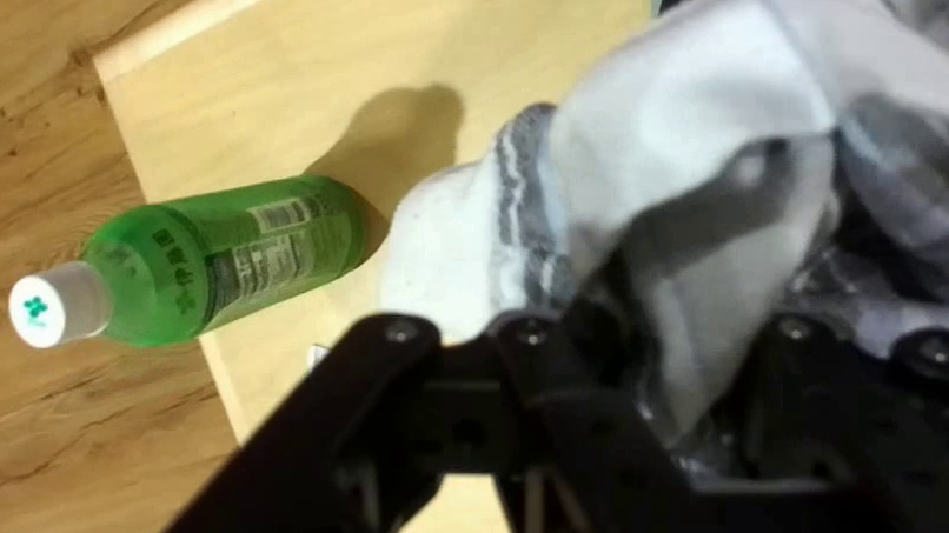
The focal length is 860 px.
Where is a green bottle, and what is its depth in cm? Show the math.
Position in the image: (194, 259)
Opposite edges: (175, 200), (200, 333)
Size in pixels = √((200 - 175)² + (333 - 200)²) = 135 px
Real size ≈ 6.3 cm
Depth = focal length × real size / size in pixels = 860 × 6.3 / 135 = 40.1 cm
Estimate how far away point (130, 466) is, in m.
1.216
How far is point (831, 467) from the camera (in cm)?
9.7
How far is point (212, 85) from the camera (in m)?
0.548
